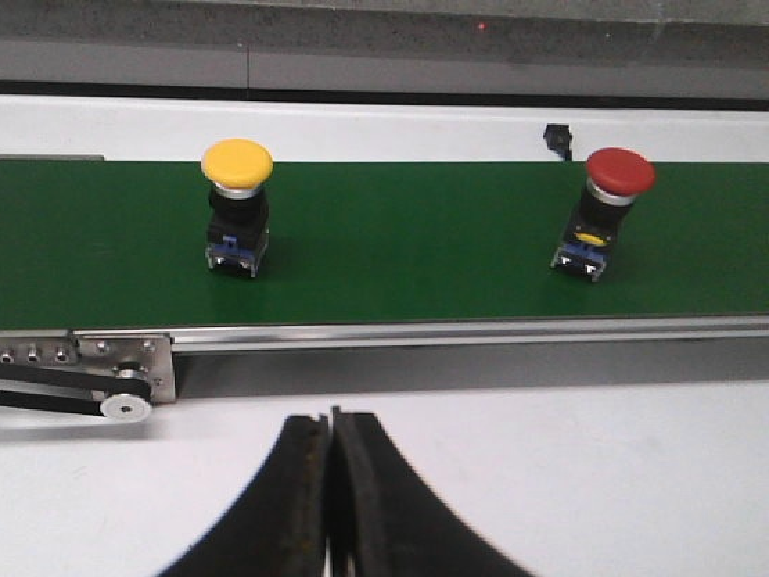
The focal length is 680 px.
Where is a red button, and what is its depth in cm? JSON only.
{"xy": [620, 172], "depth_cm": 37.5}
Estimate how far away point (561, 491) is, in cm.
40.7
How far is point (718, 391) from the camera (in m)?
0.47
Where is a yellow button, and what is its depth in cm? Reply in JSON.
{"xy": [234, 162], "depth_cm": 36.1}
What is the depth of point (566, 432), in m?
0.43
